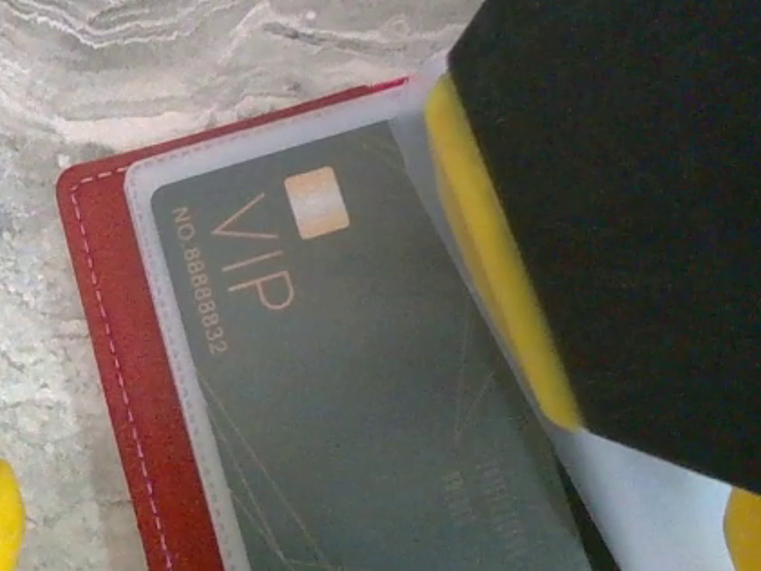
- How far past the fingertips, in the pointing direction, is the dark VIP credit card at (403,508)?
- Approx. 1.3 centimetres.
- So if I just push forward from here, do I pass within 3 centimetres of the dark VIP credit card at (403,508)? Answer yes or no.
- Yes.
